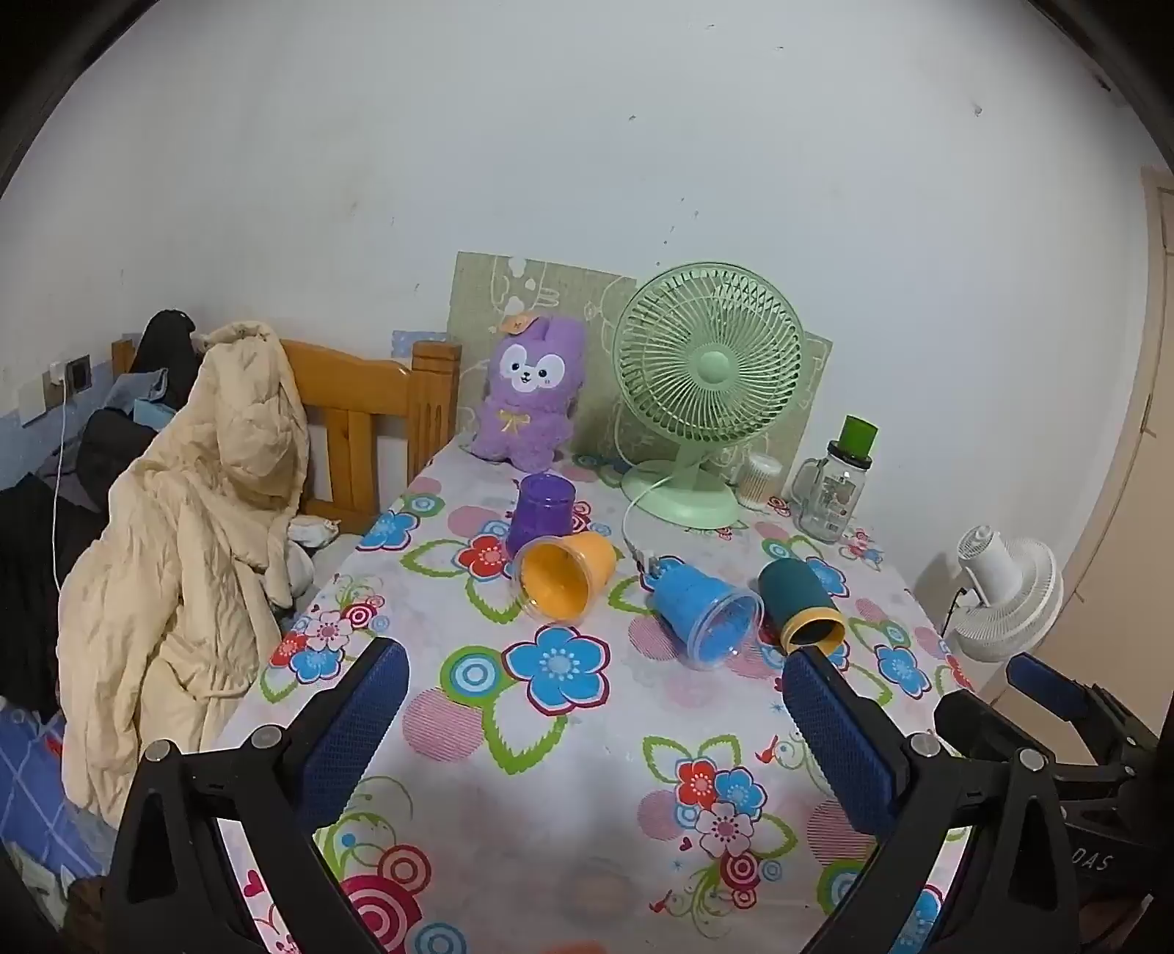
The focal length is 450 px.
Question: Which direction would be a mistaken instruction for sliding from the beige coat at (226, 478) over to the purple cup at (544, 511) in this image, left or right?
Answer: Left

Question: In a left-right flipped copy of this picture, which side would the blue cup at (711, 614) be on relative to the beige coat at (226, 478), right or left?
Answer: Left

